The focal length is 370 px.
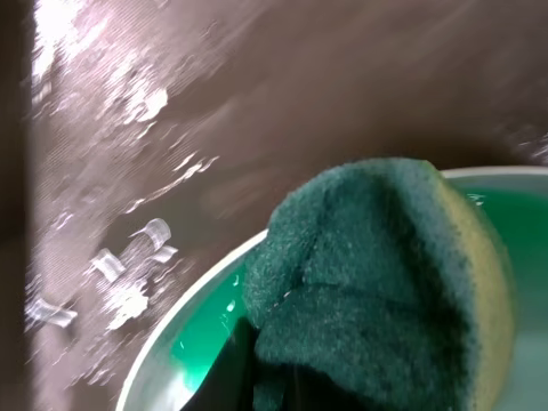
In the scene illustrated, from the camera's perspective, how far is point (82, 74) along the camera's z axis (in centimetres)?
8.8

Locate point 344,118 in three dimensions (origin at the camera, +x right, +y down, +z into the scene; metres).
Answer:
(0.017, -0.021, 0.090)

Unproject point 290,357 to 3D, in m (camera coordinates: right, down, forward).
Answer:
(0.003, 0.030, 0.072)

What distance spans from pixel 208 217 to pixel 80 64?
0.048m

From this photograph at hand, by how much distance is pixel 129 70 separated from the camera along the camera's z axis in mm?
88

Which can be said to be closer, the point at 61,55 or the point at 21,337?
the point at 61,55

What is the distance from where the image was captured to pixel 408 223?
0.243 feet

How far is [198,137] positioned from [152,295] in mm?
47

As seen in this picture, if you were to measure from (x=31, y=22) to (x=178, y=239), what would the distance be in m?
0.062

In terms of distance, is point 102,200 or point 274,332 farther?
point 102,200

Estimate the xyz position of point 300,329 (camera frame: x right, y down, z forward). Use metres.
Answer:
(0.005, 0.025, 0.074)

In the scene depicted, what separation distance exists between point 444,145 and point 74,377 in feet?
0.418

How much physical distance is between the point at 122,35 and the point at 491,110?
3.50 inches

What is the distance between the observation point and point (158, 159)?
0.094 meters

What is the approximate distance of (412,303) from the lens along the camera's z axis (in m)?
0.073

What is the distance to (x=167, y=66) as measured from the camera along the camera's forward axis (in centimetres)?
8.7

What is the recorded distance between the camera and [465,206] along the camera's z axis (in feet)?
0.270

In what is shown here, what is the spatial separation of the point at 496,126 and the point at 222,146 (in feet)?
0.219

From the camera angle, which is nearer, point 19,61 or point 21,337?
point 19,61

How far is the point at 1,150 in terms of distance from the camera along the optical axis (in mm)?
94

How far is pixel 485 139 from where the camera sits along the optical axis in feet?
0.296
